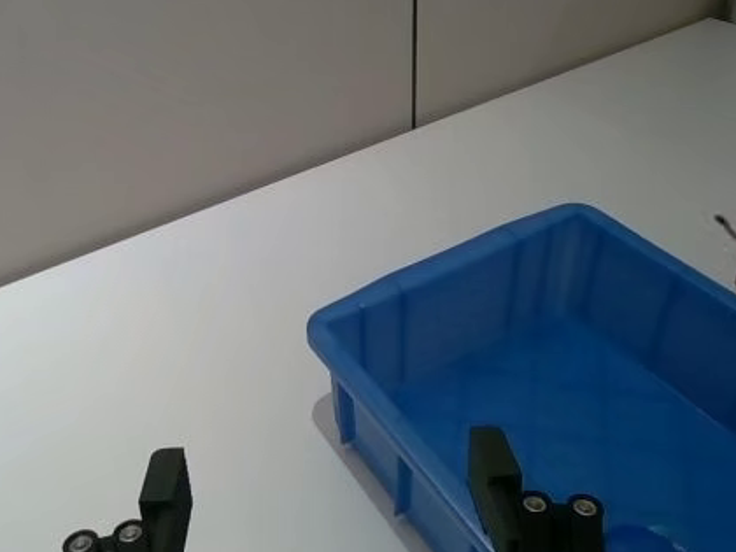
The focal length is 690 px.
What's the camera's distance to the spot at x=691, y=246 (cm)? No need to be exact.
48
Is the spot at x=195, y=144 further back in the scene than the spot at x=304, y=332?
Yes.
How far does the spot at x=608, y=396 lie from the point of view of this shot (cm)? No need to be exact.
38
